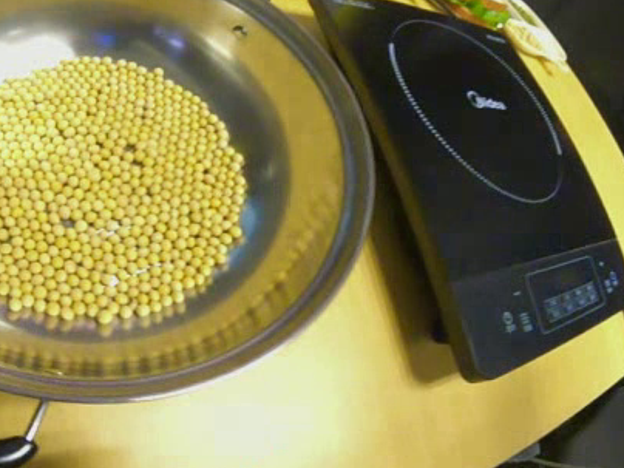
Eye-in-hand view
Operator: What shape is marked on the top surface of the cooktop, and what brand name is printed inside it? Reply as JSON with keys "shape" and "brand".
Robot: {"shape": "circle", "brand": "Midea"}
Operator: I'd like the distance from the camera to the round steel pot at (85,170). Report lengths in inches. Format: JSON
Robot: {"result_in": 9.7}
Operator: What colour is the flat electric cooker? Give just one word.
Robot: Black
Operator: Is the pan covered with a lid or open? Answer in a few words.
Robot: Open, no lid on it
